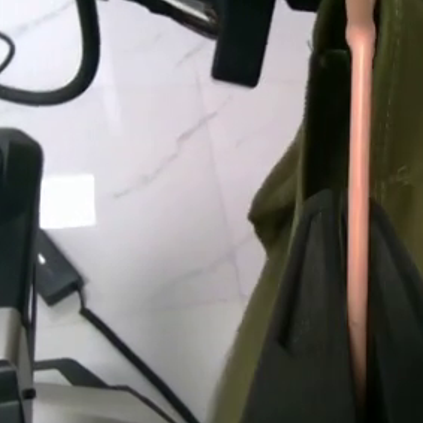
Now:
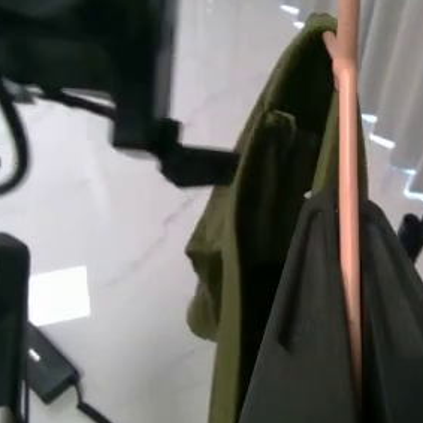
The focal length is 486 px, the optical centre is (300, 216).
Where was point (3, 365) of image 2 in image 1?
[13, 266]
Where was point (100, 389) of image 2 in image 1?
[103, 297]
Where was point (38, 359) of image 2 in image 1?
[43, 262]
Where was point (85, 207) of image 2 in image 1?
[99, 114]
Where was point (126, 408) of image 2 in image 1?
[127, 319]
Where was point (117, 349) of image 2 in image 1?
[122, 260]
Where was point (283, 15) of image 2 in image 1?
out of view
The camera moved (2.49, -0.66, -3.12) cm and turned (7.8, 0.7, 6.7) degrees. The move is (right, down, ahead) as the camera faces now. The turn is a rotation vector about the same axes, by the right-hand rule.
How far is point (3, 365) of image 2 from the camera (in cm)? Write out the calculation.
Match in image 1: (13, 266)
Lens distortion: too large to triangulate
Depth ~ 48.2 cm
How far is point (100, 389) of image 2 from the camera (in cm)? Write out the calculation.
Match in image 1: (103, 297)
Lens distortion: small
Corrected for the turn = (103, 297) rotated by (-7.8, -0.7, -6.7) degrees = (104, 392)
Parallax in x = 104 - 100 = 4 px, too small to triangulate
Depth ~ 118.4 cm
